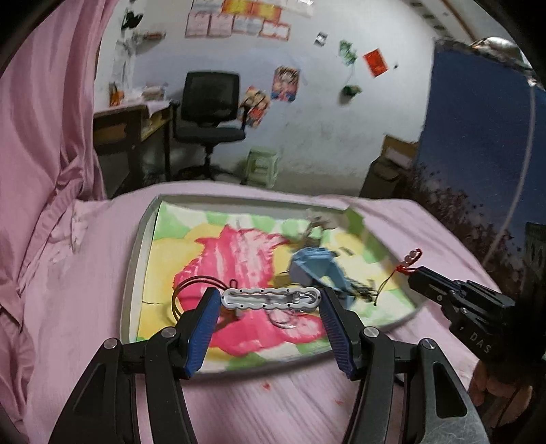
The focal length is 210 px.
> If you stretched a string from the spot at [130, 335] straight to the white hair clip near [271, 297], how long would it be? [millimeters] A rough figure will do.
I get 114 mm.
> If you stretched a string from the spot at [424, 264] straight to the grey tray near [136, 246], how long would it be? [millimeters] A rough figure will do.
I get 472 mm.
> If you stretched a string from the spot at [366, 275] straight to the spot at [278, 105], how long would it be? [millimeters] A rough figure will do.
I get 1938 mm.
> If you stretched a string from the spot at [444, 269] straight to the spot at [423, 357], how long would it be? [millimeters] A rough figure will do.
I get 419 mm.
